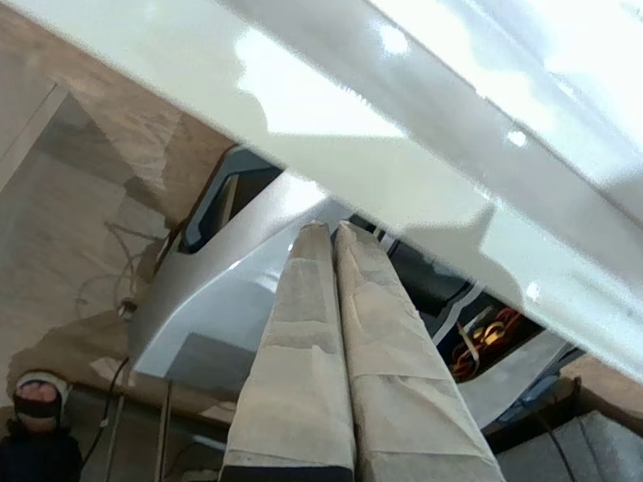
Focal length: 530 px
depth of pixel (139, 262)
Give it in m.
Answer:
1.03 m
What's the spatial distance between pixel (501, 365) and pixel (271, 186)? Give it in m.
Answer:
0.43 m
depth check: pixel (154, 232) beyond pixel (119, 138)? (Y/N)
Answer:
Y
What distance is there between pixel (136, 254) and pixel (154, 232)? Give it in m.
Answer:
0.07 m
